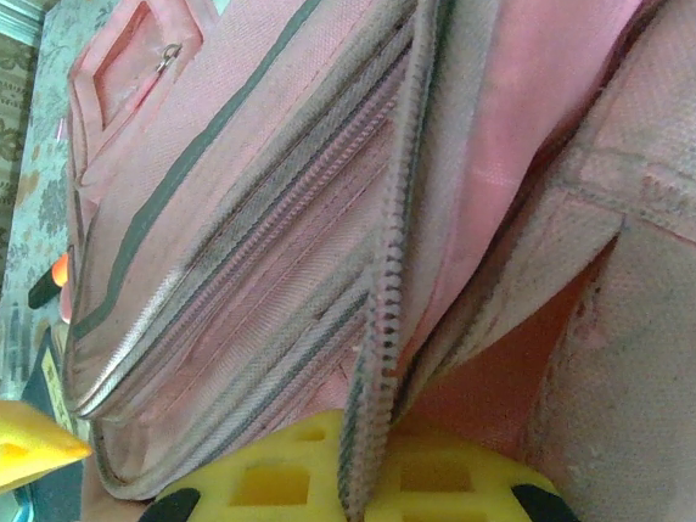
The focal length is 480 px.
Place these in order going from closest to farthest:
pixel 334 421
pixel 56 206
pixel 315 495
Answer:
pixel 315 495 → pixel 334 421 → pixel 56 206

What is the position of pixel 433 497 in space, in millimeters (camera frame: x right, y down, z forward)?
(11, 31, 62)

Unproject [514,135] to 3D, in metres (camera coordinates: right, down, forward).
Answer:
(0.027, -0.020, 0.076)

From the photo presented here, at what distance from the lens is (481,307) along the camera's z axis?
0.082 meters

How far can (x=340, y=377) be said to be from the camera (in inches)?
4.22

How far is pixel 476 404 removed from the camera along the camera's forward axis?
0.289 ft

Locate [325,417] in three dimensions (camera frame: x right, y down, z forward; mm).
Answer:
(-4, 28, 86)

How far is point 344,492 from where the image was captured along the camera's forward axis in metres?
0.063

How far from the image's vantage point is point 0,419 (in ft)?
0.431

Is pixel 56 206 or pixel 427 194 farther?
pixel 56 206

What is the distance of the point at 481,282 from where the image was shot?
0.270 feet

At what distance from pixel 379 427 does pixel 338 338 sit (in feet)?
0.129

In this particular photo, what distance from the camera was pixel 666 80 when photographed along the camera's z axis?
0.073 metres

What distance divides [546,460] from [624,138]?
2.18 inches

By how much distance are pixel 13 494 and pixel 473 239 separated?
0.565 metres

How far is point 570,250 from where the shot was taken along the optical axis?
7.8cm

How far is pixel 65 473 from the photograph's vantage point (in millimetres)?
403

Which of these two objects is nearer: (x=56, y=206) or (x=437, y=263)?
(x=437, y=263)

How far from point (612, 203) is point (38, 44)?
2.764ft

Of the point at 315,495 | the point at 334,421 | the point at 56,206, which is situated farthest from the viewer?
the point at 56,206

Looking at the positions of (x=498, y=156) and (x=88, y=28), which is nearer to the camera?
(x=498, y=156)

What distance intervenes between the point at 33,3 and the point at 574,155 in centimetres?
83.0

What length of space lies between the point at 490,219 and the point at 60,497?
470 millimetres
